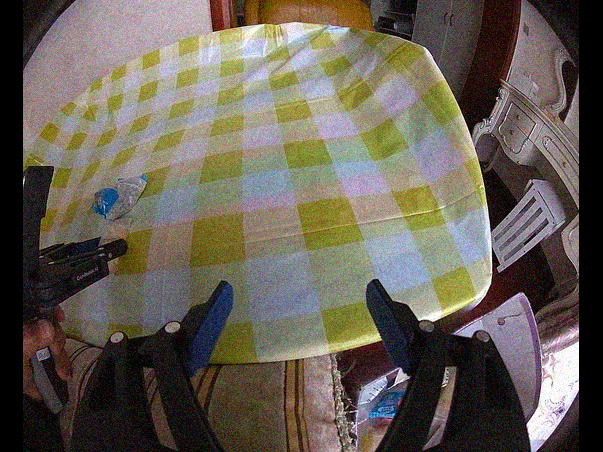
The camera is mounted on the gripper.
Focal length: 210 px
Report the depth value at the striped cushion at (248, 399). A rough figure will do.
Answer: 4 in.
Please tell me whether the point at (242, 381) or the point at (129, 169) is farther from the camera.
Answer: The point at (129, 169).
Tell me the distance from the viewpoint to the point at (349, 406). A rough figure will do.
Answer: 5 in.
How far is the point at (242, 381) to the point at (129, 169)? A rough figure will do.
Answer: 14 in.
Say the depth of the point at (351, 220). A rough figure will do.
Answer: 8 in.
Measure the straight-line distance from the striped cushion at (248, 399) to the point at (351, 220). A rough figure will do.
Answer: 7 in.
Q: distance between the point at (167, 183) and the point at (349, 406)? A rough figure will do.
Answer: 13 in.
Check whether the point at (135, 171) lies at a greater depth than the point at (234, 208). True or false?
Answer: True.
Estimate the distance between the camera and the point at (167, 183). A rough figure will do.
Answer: 10 in.
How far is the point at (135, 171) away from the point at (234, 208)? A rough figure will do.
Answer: 9 in.
